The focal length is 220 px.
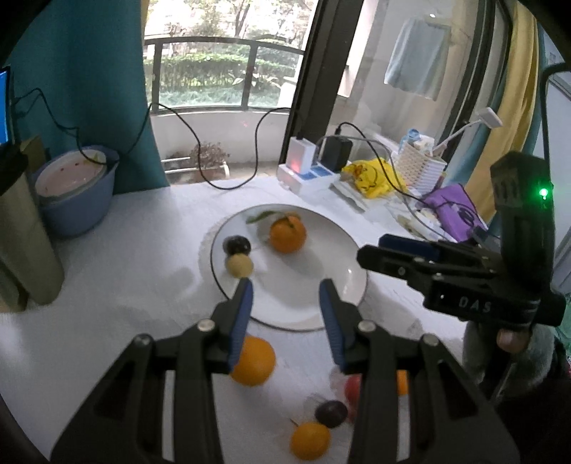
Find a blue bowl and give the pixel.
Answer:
(77,200)

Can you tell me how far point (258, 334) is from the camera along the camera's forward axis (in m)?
0.19

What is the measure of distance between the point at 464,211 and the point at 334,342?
0.55 metres

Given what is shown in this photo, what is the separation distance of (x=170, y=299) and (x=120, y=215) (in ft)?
0.55

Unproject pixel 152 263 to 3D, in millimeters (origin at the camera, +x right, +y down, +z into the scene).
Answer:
(-151, 38, 217)

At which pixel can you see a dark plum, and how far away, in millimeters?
(236, 245), 232 millimeters

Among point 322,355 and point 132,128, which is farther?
point 132,128

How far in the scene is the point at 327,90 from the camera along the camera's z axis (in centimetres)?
38.1

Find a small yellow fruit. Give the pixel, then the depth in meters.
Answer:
[239, 265], 0.217 meters

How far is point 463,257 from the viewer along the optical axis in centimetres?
14.2

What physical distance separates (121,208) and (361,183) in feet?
1.34

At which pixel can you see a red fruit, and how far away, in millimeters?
[352,389], 146 millimeters

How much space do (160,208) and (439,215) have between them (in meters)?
0.53

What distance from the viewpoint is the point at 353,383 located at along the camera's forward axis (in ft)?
0.49

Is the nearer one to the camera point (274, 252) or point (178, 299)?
point (178, 299)

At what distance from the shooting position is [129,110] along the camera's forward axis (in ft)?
0.65

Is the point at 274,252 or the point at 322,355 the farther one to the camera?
the point at 274,252

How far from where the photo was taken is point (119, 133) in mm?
215

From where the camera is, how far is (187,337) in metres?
0.07

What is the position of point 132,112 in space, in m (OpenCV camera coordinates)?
(-0.195, -0.152, 0.201)

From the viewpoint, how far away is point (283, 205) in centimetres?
29.5

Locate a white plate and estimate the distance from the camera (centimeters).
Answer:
[332,250], 28.2 centimeters
